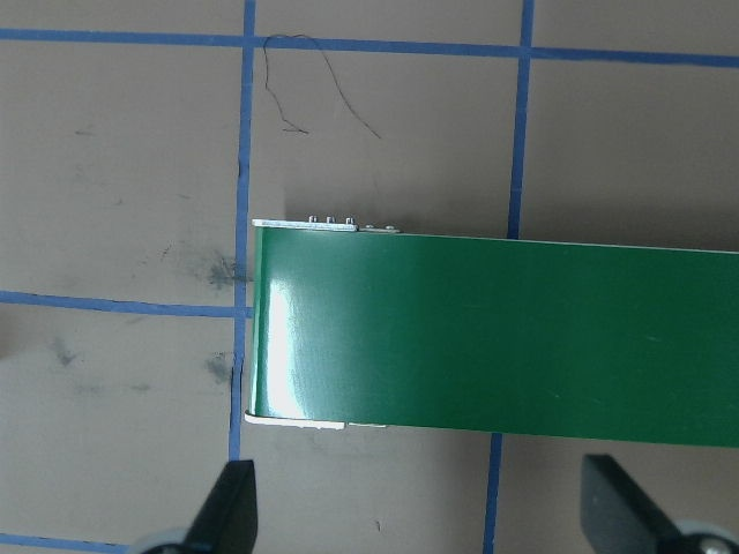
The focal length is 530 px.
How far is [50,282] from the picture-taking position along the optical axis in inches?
19.47

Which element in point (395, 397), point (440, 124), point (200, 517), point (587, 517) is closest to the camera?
point (200, 517)

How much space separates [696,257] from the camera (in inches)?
15.73

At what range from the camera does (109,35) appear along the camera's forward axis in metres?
0.475

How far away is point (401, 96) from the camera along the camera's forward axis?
0.468 m

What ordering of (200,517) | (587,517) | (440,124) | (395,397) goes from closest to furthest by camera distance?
1. (200,517)
2. (587,517)
3. (395,397)
4. (440,124)

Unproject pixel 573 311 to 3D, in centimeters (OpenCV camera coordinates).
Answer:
(15.1, 2.7, 40.6)

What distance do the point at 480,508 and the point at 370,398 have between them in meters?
0.174

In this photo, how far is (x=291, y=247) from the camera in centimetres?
41.2

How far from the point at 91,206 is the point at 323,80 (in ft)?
0.789

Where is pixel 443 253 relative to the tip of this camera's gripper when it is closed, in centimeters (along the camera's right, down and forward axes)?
(4.1, -7.6, 24.7)

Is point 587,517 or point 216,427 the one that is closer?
point 587,517

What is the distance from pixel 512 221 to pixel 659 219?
5.04 inches

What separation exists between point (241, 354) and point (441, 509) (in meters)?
0.233

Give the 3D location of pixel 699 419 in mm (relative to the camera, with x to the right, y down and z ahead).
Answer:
(247, 109, 406)

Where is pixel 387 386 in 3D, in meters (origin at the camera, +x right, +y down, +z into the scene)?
(0.010, 0.085, 0.415)

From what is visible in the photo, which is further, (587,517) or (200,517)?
(587,517)

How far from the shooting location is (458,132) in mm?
468

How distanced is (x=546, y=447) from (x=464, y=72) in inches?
13.48

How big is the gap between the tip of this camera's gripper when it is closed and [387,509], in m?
0.372

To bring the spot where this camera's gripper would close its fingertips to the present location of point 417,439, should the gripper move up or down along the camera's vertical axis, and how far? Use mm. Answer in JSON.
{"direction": "down", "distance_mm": 91}

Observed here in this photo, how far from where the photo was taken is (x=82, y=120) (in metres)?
0.482

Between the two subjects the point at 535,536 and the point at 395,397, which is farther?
the point at 535,536

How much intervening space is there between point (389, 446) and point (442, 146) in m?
0.276

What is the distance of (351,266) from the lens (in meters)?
0.411

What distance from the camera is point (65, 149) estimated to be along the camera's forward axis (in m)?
0.485

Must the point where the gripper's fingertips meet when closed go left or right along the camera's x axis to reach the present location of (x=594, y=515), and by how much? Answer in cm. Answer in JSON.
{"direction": "right", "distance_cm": 4.5}
